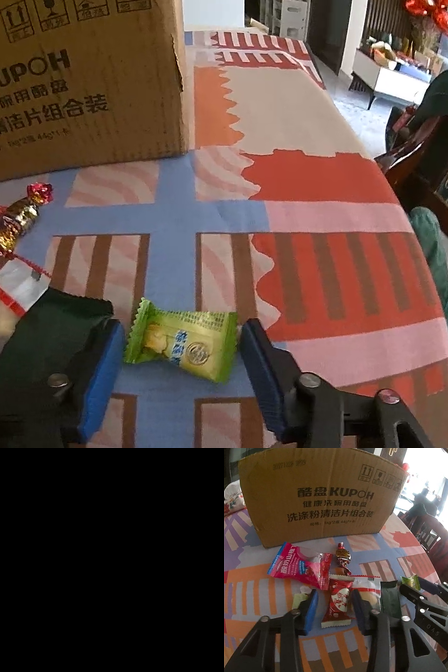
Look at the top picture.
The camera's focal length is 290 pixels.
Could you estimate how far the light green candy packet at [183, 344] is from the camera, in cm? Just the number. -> 10.6
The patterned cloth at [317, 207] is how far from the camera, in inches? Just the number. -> 6.9
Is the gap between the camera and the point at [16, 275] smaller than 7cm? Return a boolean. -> false
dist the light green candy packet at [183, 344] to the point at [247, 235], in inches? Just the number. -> 2.9
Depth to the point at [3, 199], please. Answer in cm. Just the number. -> 16.8
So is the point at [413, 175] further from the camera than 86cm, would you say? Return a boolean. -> false
